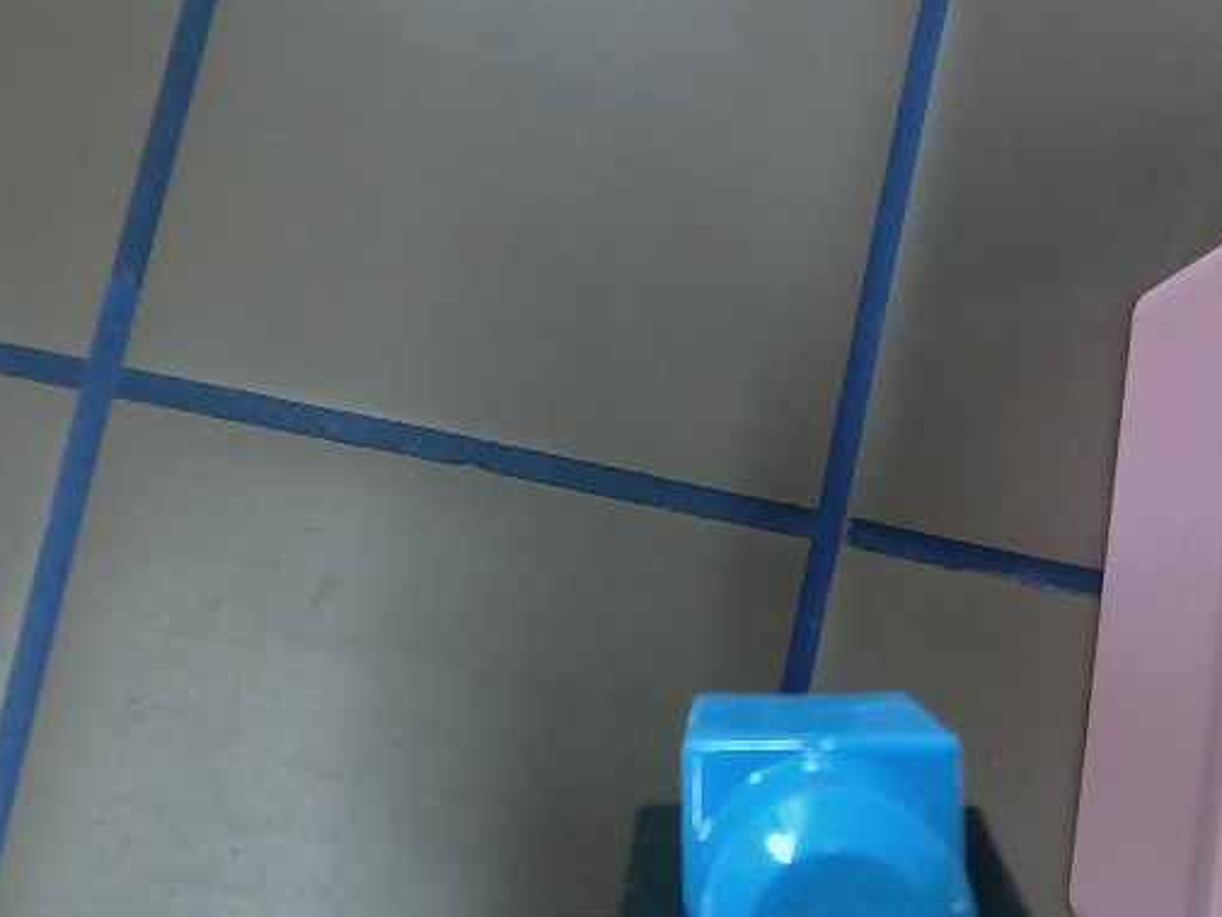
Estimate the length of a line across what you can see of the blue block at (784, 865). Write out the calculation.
Physical span ≈ 3.2 cm
Endpoints: (683, 867), (961, 864)
Apparent span = √((961 − 683)² + (867 − 864)²) = 278 px
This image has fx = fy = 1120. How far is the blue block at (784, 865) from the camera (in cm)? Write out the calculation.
Distance from the camera = focal length × physical span ÷ apparent span = 1120 × 3.2 ÷ 278 = 12.9 cm
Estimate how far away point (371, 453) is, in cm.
36.6
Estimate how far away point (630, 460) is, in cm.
37.6
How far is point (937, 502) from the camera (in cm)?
38.7
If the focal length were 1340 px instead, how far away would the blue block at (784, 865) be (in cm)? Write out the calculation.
Distance from the camera = focal length × physical span ÷ apparent span = 1340 × 3.2 ÷ 278 = 15.4 cm
